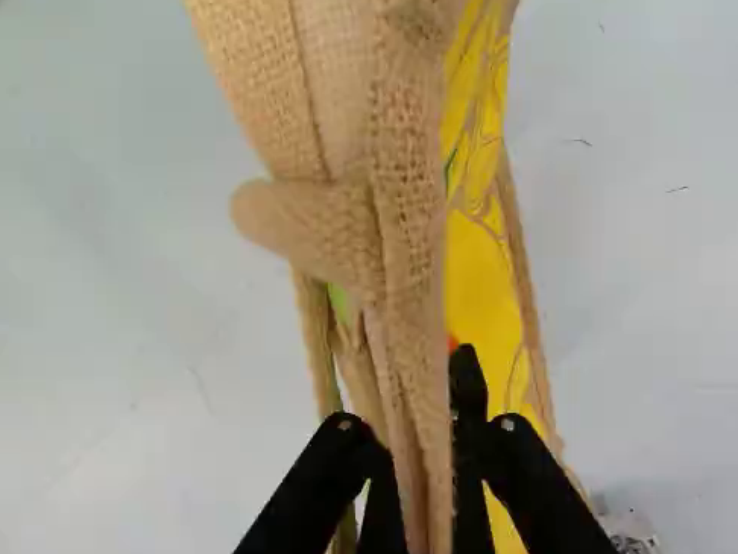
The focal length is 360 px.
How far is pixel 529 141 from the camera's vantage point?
1.645 feet

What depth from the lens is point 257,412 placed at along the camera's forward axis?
65.3 cm

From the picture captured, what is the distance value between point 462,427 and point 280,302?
0.515 m

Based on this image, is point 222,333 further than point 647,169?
Yes

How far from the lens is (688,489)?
547mm

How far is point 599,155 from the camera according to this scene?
487mm

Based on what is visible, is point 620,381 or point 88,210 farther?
point 88,210

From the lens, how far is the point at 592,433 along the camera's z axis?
0.560 metres

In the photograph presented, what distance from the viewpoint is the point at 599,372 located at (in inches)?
21.28

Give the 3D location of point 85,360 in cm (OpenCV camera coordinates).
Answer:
(-47.6, 14.2, 69.0)

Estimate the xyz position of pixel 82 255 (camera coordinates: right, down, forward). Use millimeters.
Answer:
(-456, -35, 653)

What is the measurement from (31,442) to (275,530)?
0.906 m

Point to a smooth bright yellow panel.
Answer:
(486, 298)

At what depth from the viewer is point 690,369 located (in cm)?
51.4

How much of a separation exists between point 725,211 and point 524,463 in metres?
0.626

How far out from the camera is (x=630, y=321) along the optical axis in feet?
1.699

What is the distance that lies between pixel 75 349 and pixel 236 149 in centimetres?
44.8

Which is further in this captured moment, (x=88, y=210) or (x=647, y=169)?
(x=88, y=210)
